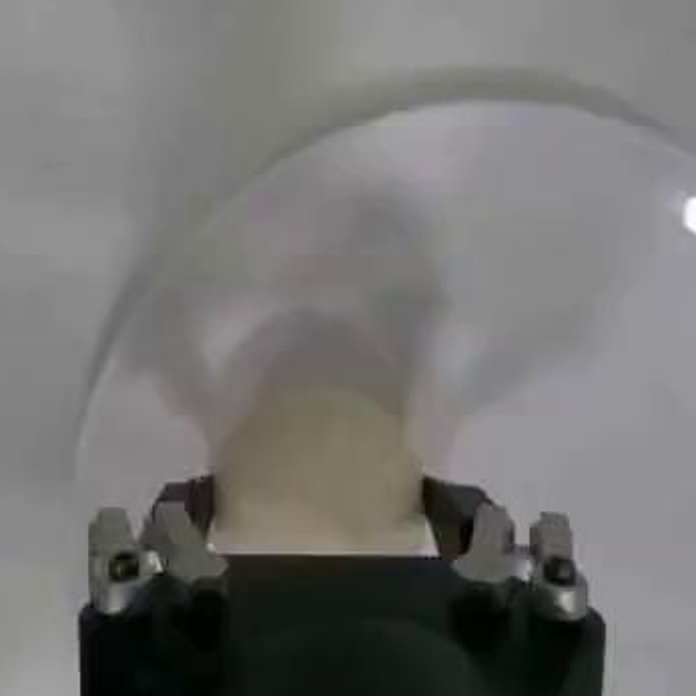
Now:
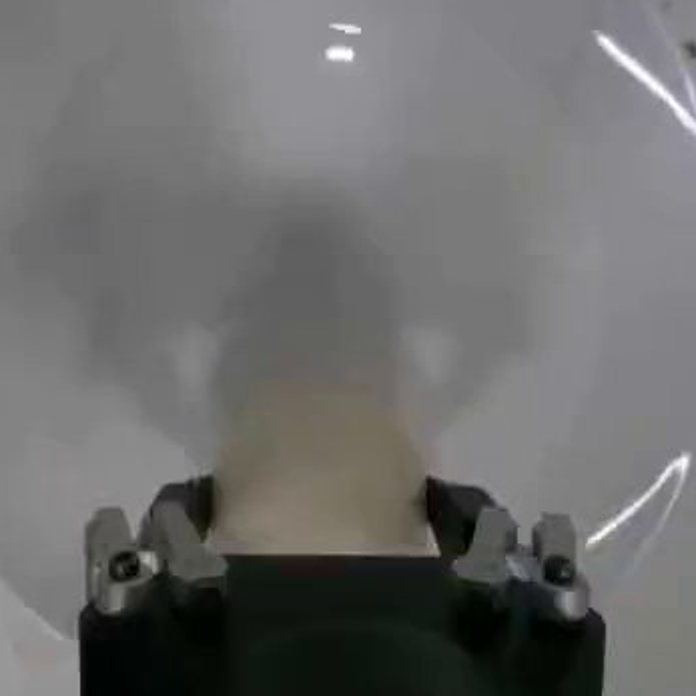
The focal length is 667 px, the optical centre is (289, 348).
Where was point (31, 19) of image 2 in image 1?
[225, 278]
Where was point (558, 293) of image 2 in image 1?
[692, 557]
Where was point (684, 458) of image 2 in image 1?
out of view
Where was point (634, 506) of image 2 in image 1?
out of view
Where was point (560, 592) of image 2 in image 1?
on the gripper
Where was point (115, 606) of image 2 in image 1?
on the gripper
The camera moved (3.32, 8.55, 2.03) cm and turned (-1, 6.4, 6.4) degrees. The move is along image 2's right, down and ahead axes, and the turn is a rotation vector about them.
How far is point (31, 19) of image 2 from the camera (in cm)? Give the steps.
In image 1: (225, 278)
Lens distortion: small
Without the rotation = (225, 278) rotated by (1, -6.4, -6.4) degrees = (140, 277)
Disparity in y = 277 − 19 = 258 px
Pixels from centre = 277 − 348 = -71 px
Depth = (focal length × move down − pixels from centre × move ahead) / disparity = (667 × 8.55 − (-71) × 2.03) / 258 = (5702.85 − (-144.13)) / 258 = 5846.98 / 258 = 22.7 cm
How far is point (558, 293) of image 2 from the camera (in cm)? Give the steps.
In image 1: (692, 557)
Lens distortion: small
Without the rotation = (692, 557) rotated by (1, -6.4, -6.4) degrees = (613, 493)
Disparity in y = 493 − 293 = 200 px
Pixels from centre = 493 − 348 = 145 px
Depth = (focal length × move down − pixels from centre × move ahead) / disparity = (667 × 8.55 − 145 × 2.03) / 200 = (5702.85 − 294.35) / 200 = 5408.5 / 200 = 27.0 cm
